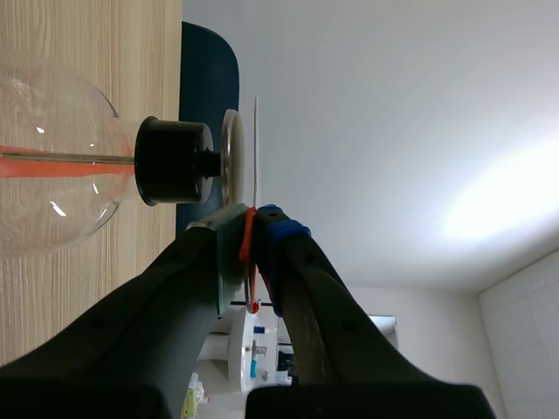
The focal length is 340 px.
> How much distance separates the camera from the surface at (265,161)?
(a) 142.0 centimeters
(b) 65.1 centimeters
a
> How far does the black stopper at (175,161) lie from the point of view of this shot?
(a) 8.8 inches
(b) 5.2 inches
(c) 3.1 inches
b
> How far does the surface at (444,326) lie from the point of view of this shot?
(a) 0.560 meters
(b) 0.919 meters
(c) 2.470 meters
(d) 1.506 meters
c
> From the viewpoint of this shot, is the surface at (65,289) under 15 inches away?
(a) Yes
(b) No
a
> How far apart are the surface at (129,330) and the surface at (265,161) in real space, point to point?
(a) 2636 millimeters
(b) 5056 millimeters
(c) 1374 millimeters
c
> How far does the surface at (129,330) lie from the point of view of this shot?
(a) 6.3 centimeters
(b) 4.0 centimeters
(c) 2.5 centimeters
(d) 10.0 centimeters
a
